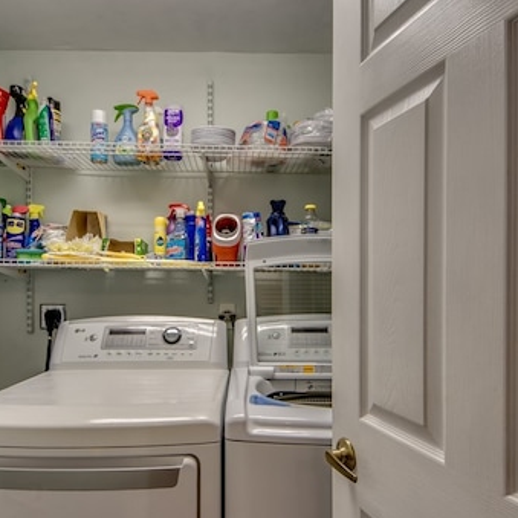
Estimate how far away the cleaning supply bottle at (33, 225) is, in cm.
199.9
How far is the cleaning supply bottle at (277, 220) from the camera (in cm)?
203.1
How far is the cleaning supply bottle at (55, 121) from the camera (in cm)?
196.8
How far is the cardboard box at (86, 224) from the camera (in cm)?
208.8
